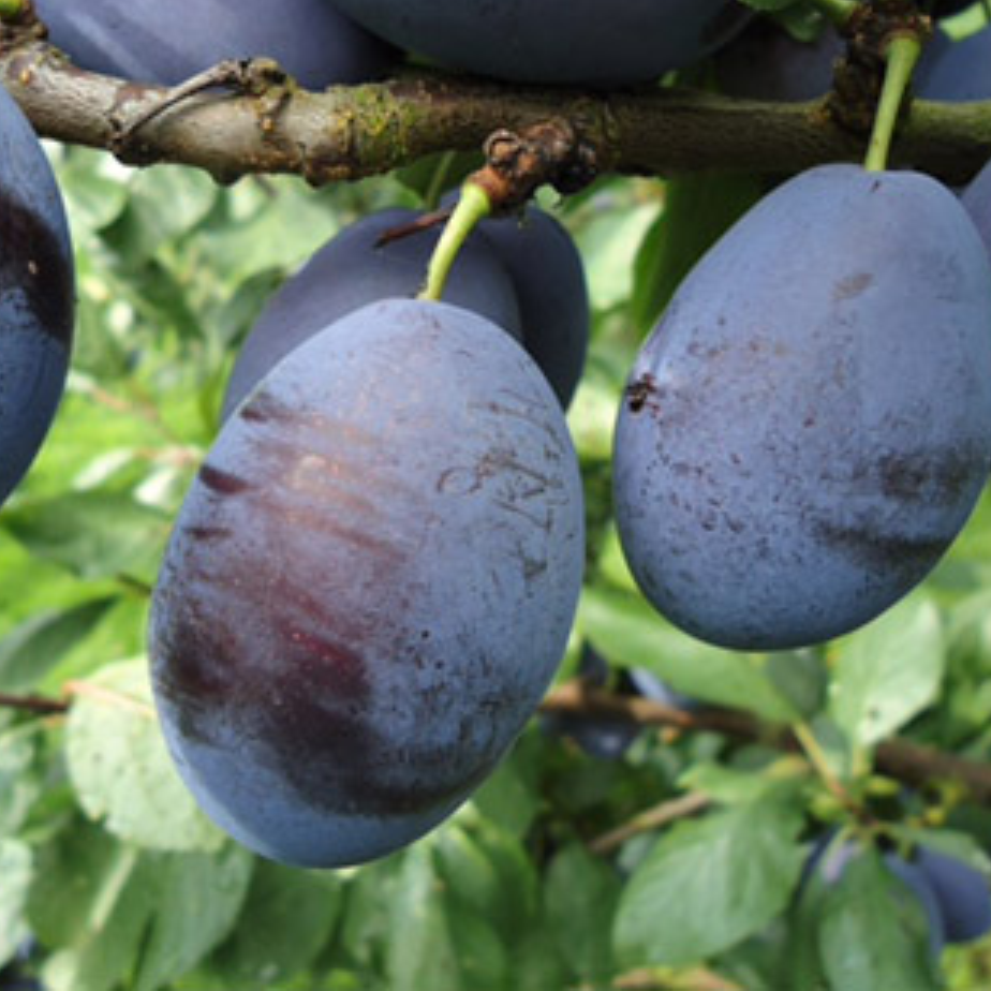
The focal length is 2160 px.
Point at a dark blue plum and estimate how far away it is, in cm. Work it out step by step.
Position in the image: (368, 583)
Edge pixels: (271, 854), (471, 313)
Span in pixels = √((471 − 271)² + (854 − 313)²) = 577 px
Physical span ≈ 5.2 cm
Depth = focal length × physical span / span in pixels = 2160 × 5.2 / 577 = 19.5 cm
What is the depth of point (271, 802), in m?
0.198
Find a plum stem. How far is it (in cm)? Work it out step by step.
Position in the image: (892, 98)
Edge pixels: (873, 168), (908, 33)
Span in pixels = √((908 − 873)² + (168 − 33)²) = 139 px
Physical span ≈ 1.4 cm
Depth = focal length × physical span / span in pixels = 2160 × 1.4 / 139 = 21.8 cm
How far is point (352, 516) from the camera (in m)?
0.194
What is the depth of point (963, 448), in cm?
20.4
